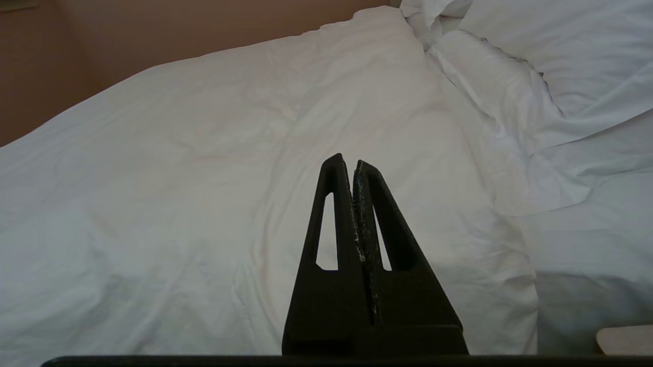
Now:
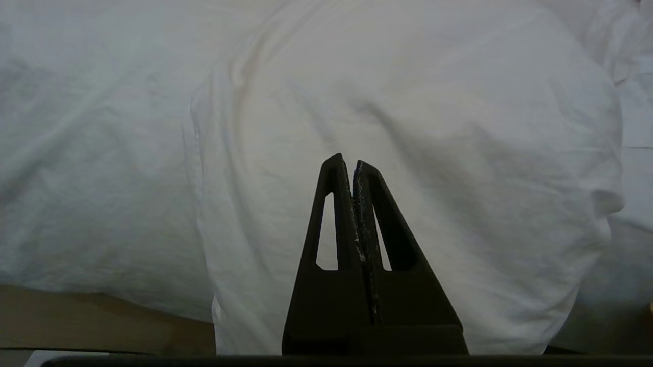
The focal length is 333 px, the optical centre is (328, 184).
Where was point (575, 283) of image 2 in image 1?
[524, 340]
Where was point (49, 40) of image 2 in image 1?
[130, 254]
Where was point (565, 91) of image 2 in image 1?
[467, 216]
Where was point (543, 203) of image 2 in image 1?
[476, 296]
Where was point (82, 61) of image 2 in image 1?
[154, 264]
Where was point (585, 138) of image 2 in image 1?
[488, 247]
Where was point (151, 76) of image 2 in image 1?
[201, 263]
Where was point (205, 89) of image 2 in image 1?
[240, 273]
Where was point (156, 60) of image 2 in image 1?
[201, 250]
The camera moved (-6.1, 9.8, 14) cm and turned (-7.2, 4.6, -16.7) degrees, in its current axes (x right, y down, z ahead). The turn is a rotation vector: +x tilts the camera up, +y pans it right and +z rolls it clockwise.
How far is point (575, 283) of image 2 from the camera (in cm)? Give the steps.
In image 1: (524, 340)
Lens distortion: small
Without the rotation = (524, 340) rotated by (7.2, -4.6, 16.7) degrees = (439, 328)
Disparity in x = 439 - 575 = -136 px
Pixels from centre = 439 - 328 = 111 px
Depth = (focal length · move right - pixels from centre · move ahead) / disparity = (333 · (-6.1) - 111 · 14) / (-136) = (-2031.3 - 1554) / (-136) = -3585.3 / (-136) = 26.4 cm
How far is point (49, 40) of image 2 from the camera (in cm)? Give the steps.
In image 1: (130, 254)
Lens distortion: small
Without the rotation = (130, 254) rotated by (7.2, -4.6, 16.7) degrees = (87, 148)
Disparity in y = 148 - 40 = 108 px
Pixels from centre = 148 - 184 = -36 px
Depth = (focal length · move down - pixels from centre · move ahead) / disparity = (333 · 9.8 - (-36) · 14) / 108 = (3263.4 - (-504)) / 108 = 3767.4 / 108 = 34.9 cm
